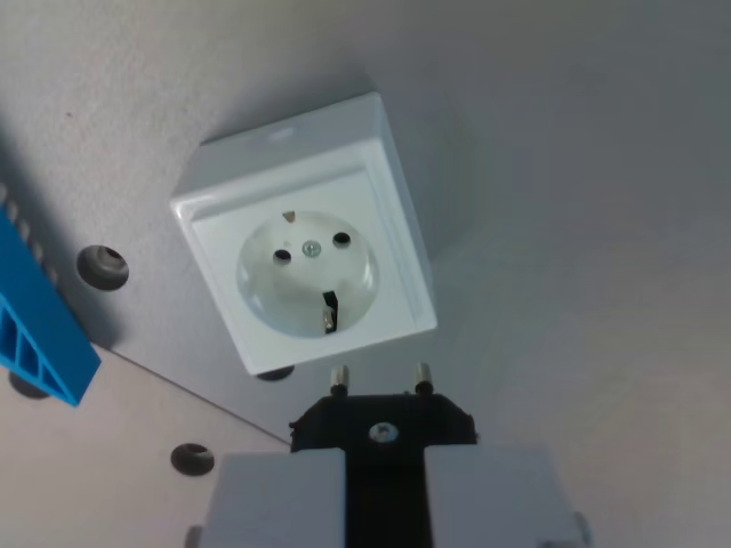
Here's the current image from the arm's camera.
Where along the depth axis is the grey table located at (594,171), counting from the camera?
9.2 in
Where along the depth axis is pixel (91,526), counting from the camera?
12.0 in
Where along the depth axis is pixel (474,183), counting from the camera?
9.2 in
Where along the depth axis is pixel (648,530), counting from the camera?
12.2 in
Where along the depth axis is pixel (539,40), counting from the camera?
8.4 in
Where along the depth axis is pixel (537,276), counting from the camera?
9.9 in
